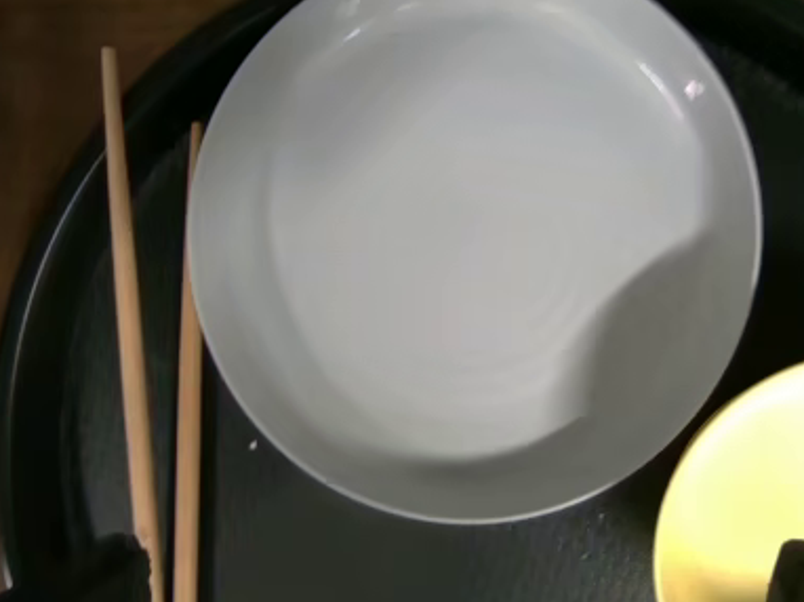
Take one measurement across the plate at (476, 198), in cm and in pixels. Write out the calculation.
Actual size ≈ 18.6 cm
Edges: (188, 234), (758, 234)
Apparent size = 758 − 188 = 570 px
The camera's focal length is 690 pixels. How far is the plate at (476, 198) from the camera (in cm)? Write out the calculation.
Depth = focal length × actual size ÷ apparent size = 690 × 18.6 ÷ 570 = 22.5 cm
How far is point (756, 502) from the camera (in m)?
0.230
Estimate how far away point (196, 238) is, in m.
0.233
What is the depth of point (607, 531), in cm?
24.0
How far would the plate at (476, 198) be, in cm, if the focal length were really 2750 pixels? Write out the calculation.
Depth = focal length × actual size ÷ apparent size = 2750 × 18.6 ÷ 570 = 89.7 cm
